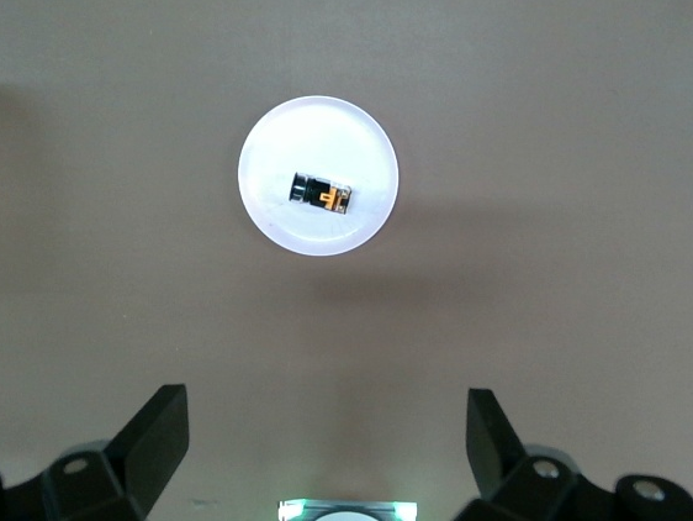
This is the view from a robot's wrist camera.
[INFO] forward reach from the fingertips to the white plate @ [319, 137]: 40.0 centimeters
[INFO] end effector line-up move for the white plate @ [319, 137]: 3.5 centimeters to the left, 11.6 centimeters up
